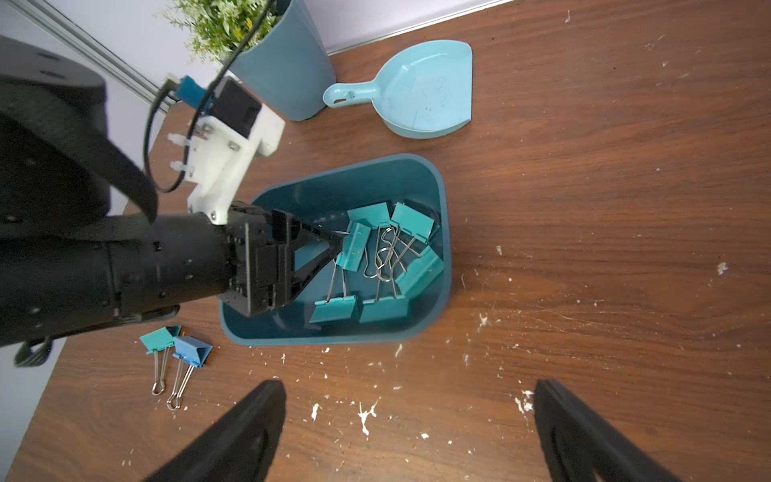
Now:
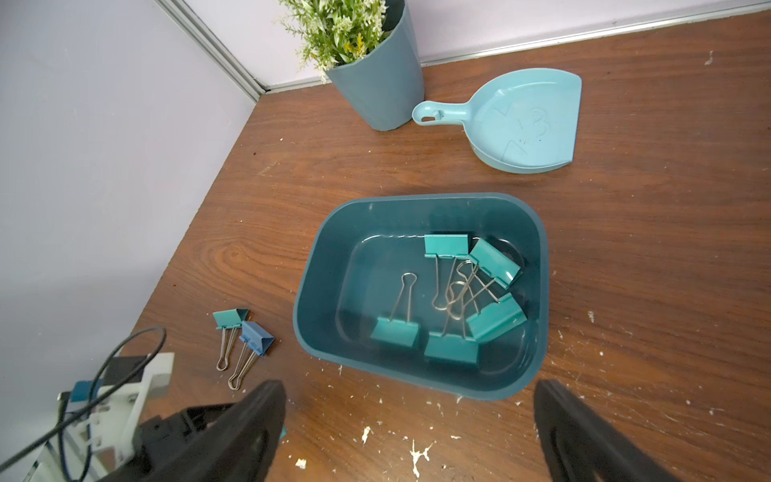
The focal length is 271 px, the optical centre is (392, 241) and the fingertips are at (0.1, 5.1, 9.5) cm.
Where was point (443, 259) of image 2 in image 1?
[369, 230]
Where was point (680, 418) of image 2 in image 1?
[574, 315]
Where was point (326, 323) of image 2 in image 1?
[265, 318]
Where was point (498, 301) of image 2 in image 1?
[420, 256]
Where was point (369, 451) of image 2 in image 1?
[319, 426]
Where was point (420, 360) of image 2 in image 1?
[357, 325]
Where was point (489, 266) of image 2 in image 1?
[408, 226]
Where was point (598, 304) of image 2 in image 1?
[504, 238]
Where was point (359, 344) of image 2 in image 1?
[300, 330]
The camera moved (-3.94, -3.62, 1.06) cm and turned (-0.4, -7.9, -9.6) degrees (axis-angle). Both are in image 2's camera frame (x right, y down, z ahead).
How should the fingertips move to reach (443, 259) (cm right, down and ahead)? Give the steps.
In image 1: (369, 230)
Lens distortion: small
Without the rotation = (369, 230) rotated by (0.4, 7.9, 9.6) degrees = (409, 228)
Disparity in x = 409 − 443 = -34 px
Pixels from centre = 409 − 392 = 17 px
Depth = (focal length × move right − pixels from centre × move ahead) ÷ disparity = (271 × (-3.94) − 17 × 1.06) ÷ (-34) = (-1067.74 − 18.02) ÷ (-34) = -1085.76 ÷ (-34) = 31.9 cm
Right of the camera ≈ 6.0 cm
Down from the camera ≈ 1.9 cm
From the fingertips = (right, down, depth) − fingertips = (6.0, 1.9, 31.9) − (0.1, 5.1, 9.5) = (5.9, -3.2, 22.4) cm
Is that point where the fingertips would close? no
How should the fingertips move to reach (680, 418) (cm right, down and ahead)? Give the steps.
In image 1: (574, 315)
Lens distortion: small
Without the rotation = (574, 315) rotated by (0.4, 7.9, 9.6) degrees = (616, 357)
Disparity in x = 616 − 680 = -64 px
Pixels from centre = 616 − 392 = 224 px
Depth = (focal length × move right − pixels from centre × move ahead) ÷ disparity = (271 × (-3.94) − 224 × 1.06) ÷ (-64) = (-1067.74 − 237.44) ÷ (-64) = -1305.18 ÷ (-64) = 20.4 cm
Right of the camera ≈ 21.8 cm
Down from the camera ≈ 12.5 cm
From the fingertips = (right, down, depth) − fingertips = (21.8, 12.5, 20.4) − (0.1, 5.1, 9.5) = (21.7, 7.4, 10.9) cm
Is that point where the fingertips would close? no
